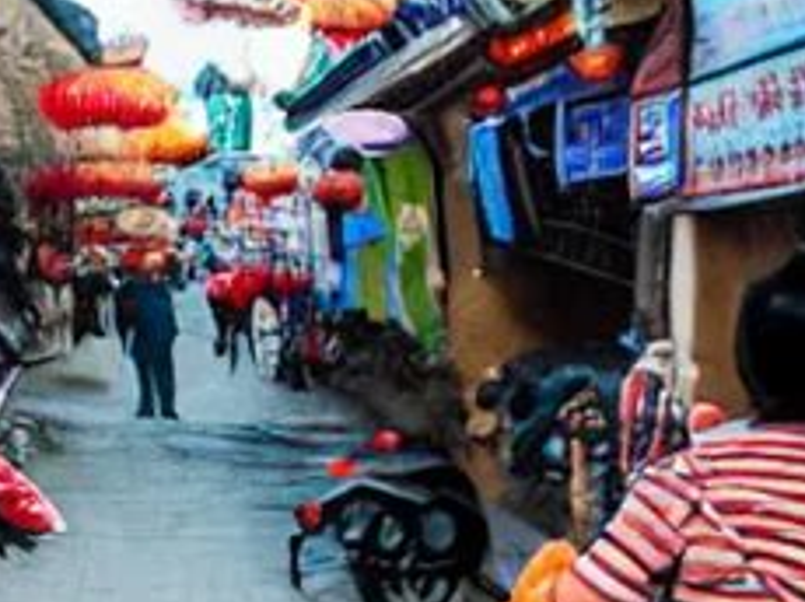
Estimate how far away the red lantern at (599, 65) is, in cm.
1358.2
